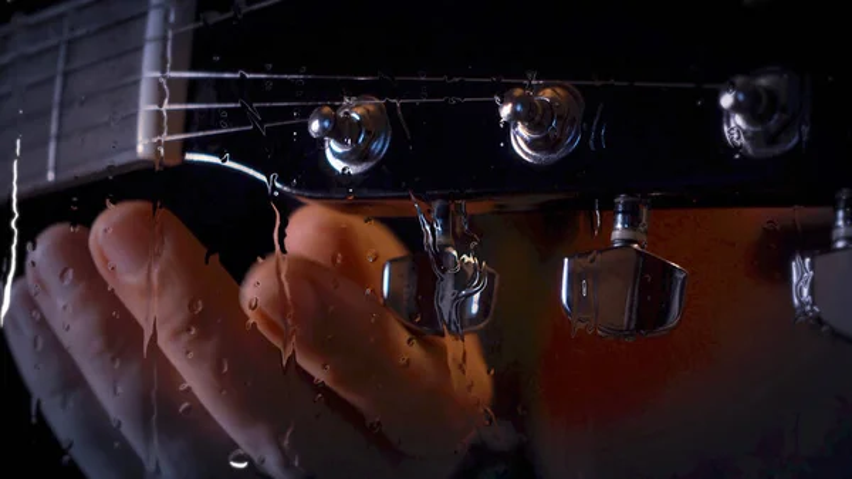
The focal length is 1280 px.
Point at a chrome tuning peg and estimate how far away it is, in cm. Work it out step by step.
Position in the image: (624, 282)
Edges: (616, 337), (634, 198)
Size in the image = √((634 − 616)² + (337 − 198)²) = 140 px
True size ≈ 2.6 cm
Depth = focal length × true size ÷ size in the image = 1280 × 2.6 ÷ 140 = 23.8 cm
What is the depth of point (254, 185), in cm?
29.6
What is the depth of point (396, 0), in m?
0.281
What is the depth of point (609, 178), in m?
0.242
